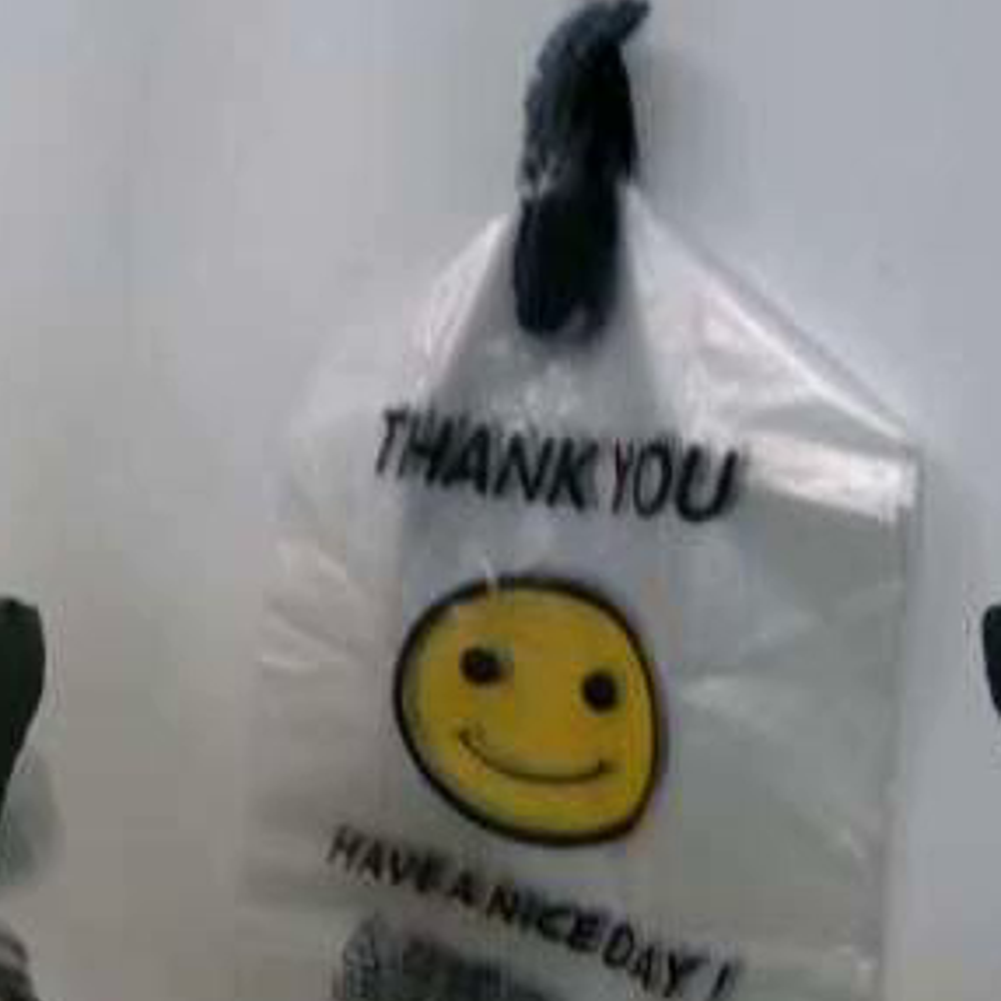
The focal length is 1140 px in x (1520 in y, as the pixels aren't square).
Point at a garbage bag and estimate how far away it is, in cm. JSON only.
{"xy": [596, 778], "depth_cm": 48.1}
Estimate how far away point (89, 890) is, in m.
0.684
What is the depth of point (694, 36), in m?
0.471
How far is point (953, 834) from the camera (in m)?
0.421
